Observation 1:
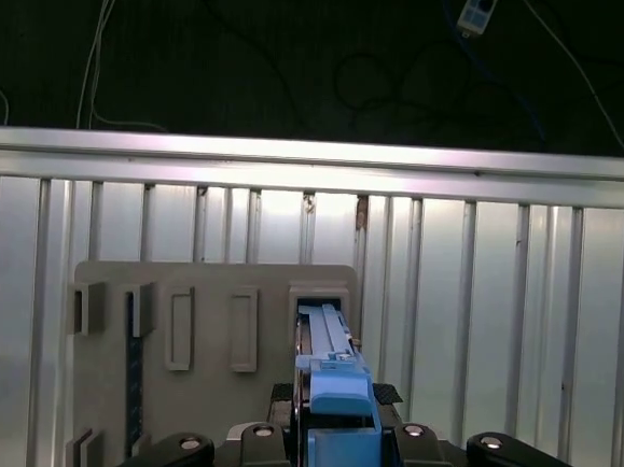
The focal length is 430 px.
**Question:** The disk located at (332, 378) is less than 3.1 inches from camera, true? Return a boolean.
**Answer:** false

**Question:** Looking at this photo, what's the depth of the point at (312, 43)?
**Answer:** 45.5 inches

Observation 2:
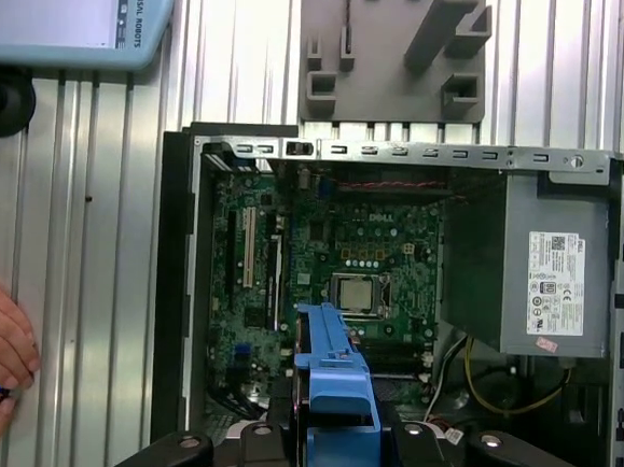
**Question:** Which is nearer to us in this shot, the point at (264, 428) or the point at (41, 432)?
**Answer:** the point at (264, 428)

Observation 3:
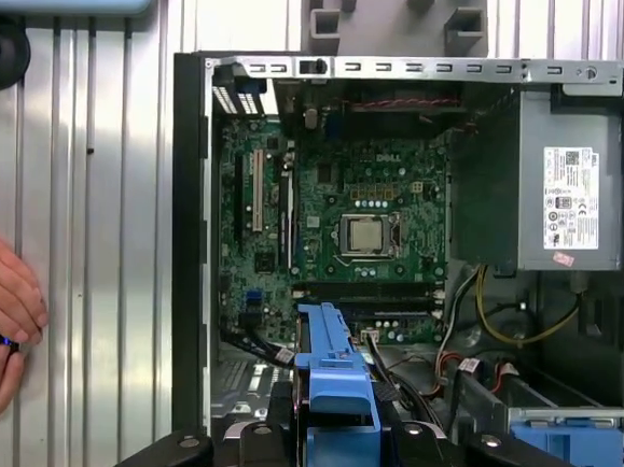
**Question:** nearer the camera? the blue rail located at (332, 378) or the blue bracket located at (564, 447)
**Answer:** the blue rail

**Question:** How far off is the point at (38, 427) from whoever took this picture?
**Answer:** 18.7 inches

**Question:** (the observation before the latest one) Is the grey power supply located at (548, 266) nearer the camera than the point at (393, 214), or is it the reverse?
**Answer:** the grey power supply located at (548, 266)

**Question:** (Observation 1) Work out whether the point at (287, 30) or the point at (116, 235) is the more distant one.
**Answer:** the point at (287, 30)

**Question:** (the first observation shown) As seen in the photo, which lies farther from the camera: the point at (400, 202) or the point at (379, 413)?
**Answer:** the point at (400, 202)

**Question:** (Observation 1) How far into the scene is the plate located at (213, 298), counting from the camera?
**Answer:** 12.0 inches

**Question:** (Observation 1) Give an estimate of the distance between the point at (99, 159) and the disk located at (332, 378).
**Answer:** 10.7 inches

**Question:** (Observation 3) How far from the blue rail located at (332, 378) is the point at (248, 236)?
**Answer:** 13.4 inches

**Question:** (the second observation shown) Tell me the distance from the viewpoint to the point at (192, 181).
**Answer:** 12.4 inches

